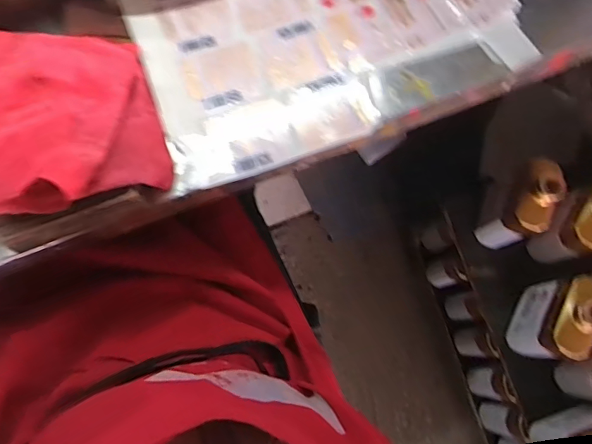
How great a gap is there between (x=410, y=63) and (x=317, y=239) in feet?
2.021

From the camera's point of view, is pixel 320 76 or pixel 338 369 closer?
pixel 320 76

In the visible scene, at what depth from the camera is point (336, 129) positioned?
18.77 inches

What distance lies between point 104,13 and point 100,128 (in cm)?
16.1

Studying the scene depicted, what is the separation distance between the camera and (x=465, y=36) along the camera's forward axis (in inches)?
20.28

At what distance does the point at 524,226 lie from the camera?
2.287 ft

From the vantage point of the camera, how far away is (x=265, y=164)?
46.4 cm

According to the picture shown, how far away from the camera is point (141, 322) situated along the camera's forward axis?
51.3 centimetres

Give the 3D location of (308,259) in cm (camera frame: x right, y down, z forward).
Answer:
(2.7, 8.3, 107.4)

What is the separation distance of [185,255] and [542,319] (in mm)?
523

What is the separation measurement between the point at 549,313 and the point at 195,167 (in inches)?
21.84

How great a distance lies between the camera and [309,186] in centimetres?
108.2

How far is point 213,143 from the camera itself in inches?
18.22

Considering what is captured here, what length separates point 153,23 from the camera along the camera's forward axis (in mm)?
497

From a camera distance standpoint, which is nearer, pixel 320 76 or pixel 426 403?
pixel 320 76

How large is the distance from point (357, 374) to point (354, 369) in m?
0.012

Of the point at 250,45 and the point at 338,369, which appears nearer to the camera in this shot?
the point at 250,45

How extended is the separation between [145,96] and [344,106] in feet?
0.642

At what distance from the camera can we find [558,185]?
26.74 inches

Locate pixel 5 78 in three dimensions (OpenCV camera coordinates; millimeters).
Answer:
(-250, -124, 406)

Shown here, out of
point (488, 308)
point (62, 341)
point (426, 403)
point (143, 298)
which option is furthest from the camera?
point (426, 403)

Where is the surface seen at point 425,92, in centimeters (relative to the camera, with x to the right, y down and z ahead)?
(13.3, -13.3, 49.3)

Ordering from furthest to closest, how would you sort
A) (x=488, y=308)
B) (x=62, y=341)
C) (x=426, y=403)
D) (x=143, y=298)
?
(x=426, y=403)
(x=488, y=308)
(x=143, y=298)
(x=62, y=341)
